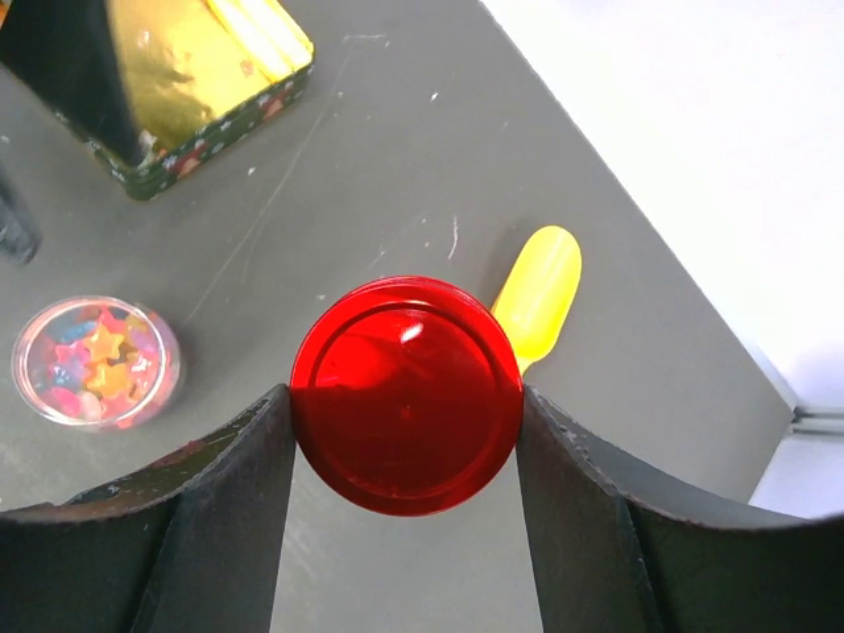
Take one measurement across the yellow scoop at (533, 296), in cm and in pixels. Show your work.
Actual span ≈ 5.9 cm
Opposite edges: (505, 282), (566, 313)
Span in the image = √((566 − 505)² + (313 − 282)²) = 68 px
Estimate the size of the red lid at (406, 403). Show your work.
Actual span ≈ 6.5 cm
Opposite edges: (406, 277), (406, 514)
Span in the image = 514 − 277 = 237 px
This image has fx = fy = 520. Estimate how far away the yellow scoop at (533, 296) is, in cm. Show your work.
Depth = focal length × actual span / span in the image = 520 × 5.9 / 68 = 45.1 cm
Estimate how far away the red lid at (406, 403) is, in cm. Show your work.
Depth = focal length × actual span / span in the image = 520 × 6.5 / 237 = 14.3 cm
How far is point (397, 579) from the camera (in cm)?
40.8
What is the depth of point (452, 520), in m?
0.43
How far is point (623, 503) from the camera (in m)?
0.07
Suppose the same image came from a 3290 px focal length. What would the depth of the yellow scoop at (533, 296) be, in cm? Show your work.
Depth = focal length × actual span / span in the image = 3290 × 5.9 / 68 = 285.5 cm
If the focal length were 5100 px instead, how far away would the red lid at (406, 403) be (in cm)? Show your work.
Depth = focal length × actual span / span in the image = 5100 × 6.5 / 237 = 139.9 cm
